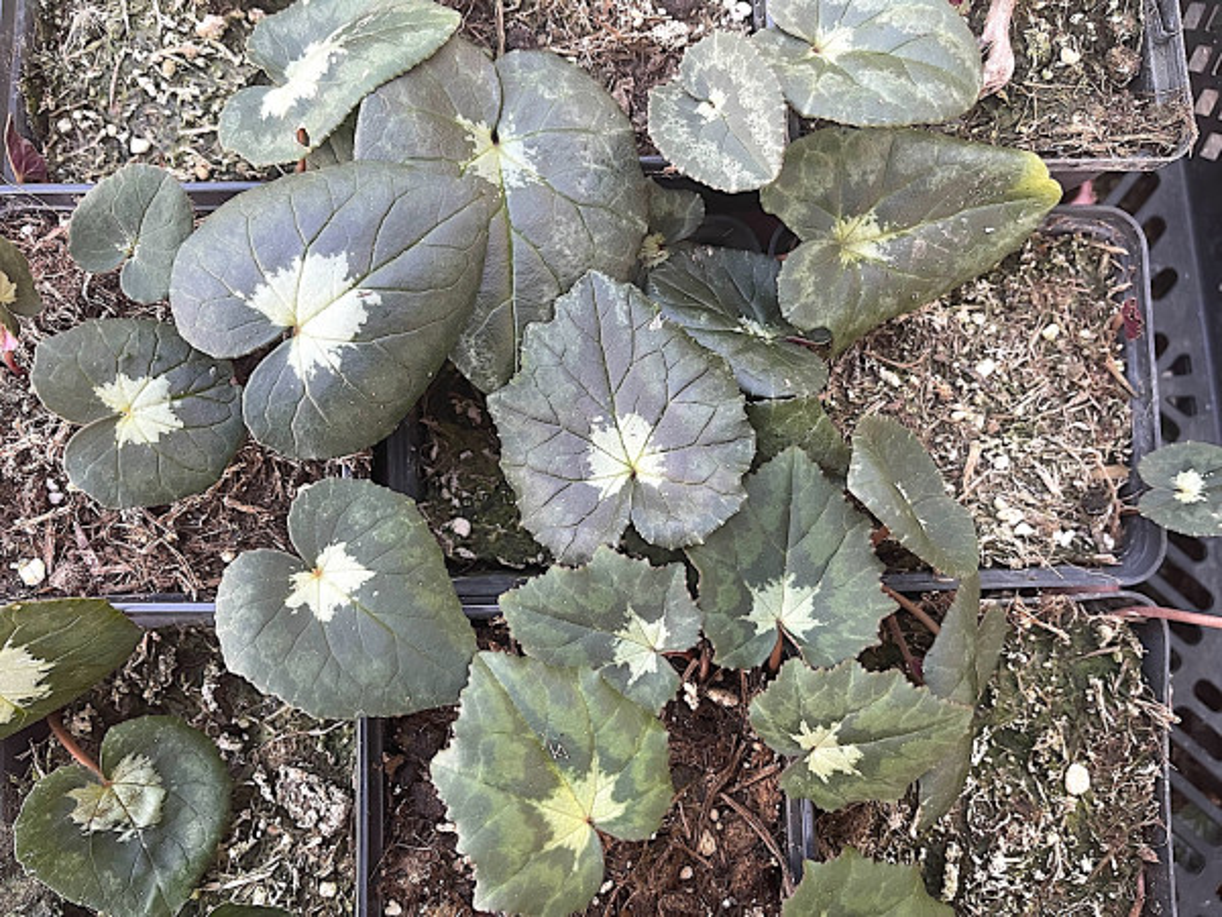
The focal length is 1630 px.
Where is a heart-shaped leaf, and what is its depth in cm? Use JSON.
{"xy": [528, 174], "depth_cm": 34.7}
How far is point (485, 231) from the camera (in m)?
0.338
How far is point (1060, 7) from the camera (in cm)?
40.4
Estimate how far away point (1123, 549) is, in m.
0.396
